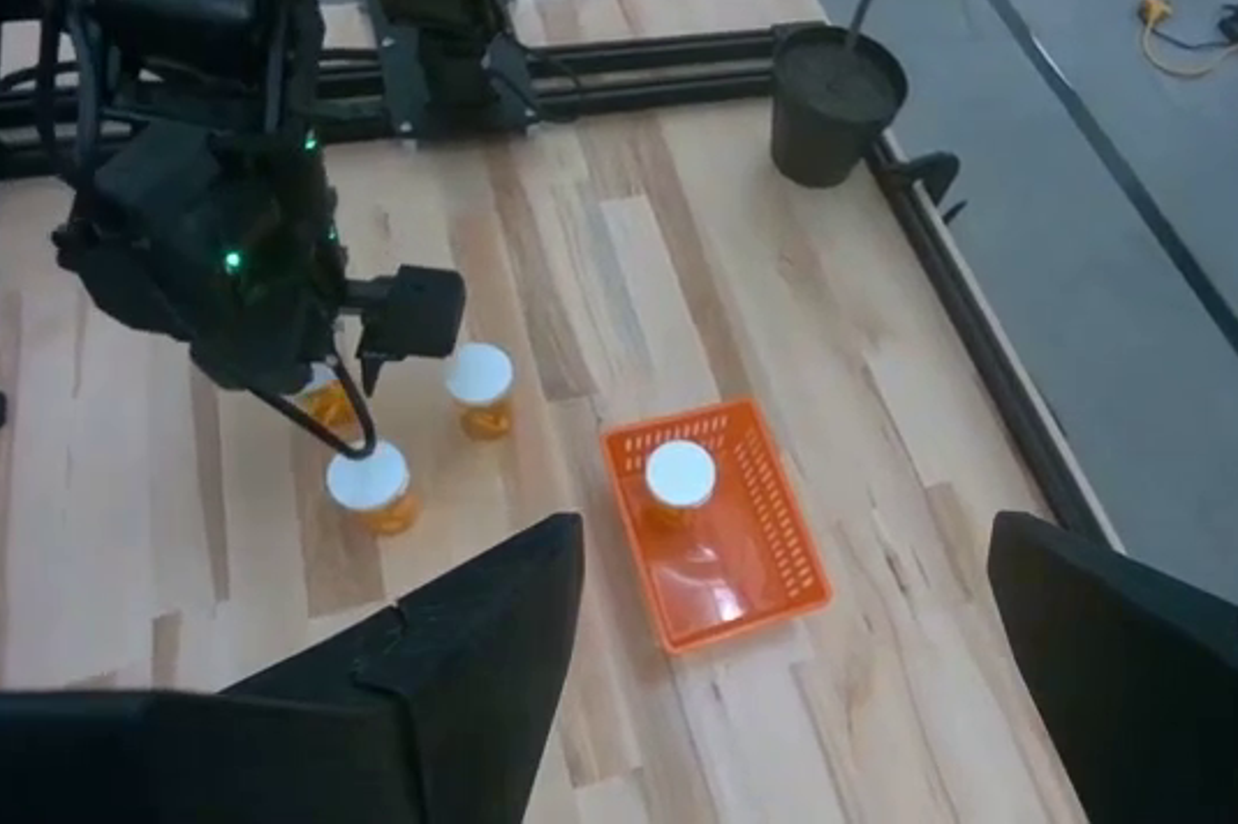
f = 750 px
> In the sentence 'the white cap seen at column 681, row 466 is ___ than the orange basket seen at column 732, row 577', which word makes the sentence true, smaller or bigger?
smaller
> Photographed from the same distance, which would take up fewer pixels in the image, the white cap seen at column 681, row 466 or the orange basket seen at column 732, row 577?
the white cap
